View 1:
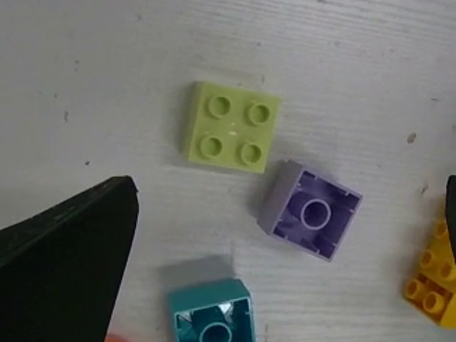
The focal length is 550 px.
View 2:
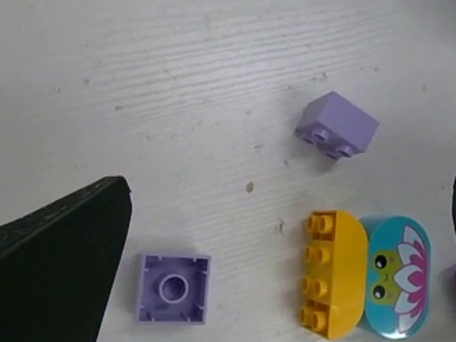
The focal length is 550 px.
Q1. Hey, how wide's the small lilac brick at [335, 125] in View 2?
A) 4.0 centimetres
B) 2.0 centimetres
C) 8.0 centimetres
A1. A

